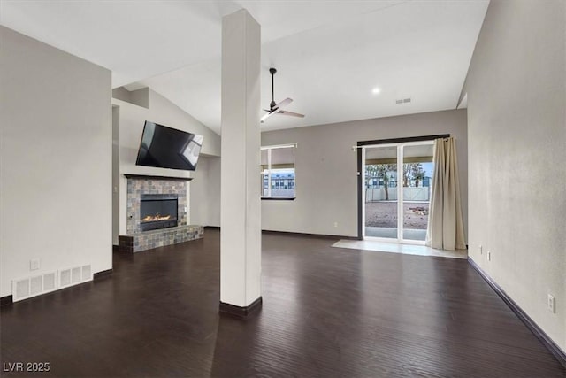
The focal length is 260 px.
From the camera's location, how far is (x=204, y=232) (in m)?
7.57

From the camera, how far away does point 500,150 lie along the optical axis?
2883mm

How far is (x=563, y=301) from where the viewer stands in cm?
174

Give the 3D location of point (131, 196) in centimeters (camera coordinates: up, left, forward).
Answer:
(-17, 317, 545)

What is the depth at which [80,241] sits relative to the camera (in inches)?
134

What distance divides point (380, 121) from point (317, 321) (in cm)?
518

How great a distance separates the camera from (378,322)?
7.63 ft

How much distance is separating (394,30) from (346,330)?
3.65m

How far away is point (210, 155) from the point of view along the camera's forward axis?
774cm

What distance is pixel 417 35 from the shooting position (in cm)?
354

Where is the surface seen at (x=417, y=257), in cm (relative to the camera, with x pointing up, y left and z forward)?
(-123, -244, 471)

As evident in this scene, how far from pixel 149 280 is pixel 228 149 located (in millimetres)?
2206

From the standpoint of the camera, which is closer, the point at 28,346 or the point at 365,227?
the point at 28,346

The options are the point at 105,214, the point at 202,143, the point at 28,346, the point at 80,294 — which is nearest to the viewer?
the point at 28,346

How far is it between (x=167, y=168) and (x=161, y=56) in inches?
116

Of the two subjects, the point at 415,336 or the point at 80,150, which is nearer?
the point at 415,336

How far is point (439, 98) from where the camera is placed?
520 cm

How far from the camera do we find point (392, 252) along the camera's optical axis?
5.05m

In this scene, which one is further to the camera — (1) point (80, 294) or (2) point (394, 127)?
(2) point (394, 127)

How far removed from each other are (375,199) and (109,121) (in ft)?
18.2

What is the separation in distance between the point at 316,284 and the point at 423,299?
3.94ft

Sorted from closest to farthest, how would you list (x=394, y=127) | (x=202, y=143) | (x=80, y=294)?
1. (x=80, y=294)
2. (x=394, y=127)
3. (x=202, y=143)

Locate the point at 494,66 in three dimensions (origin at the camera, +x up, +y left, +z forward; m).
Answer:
(1.41, -2.45, 3.02)
